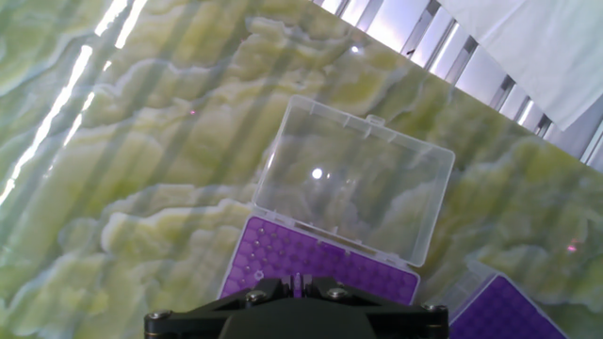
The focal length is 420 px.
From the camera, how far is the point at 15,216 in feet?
1.052

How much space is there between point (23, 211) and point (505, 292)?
1.150 ft

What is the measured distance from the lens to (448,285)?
328 mm

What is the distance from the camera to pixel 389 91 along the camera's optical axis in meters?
0.326

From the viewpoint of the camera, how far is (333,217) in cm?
32.6

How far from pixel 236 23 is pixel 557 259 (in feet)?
1.001

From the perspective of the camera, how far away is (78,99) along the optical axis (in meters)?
0.321

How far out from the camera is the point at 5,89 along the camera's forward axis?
32.0 centimetres

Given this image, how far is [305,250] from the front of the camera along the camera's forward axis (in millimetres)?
281

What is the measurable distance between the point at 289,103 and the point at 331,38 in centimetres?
5.9

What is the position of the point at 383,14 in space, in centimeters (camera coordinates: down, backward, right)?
(-11.6, -32.7, 6.2)

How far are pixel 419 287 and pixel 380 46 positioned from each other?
18.7cm

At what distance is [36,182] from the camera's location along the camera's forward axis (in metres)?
0.321

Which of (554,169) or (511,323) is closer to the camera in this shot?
(511,323)

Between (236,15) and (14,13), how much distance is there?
16.6cm

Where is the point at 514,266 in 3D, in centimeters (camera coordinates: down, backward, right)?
(7.7, -32.9, 16.2)

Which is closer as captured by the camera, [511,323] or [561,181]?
[511,323]

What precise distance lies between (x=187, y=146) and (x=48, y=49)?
0.126 metres

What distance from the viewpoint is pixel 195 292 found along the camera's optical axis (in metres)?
0.324

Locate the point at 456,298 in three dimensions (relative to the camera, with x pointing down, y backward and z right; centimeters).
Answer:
(10.2, -32.6, 11.7)

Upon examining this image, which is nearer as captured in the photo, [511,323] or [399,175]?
[511,323]
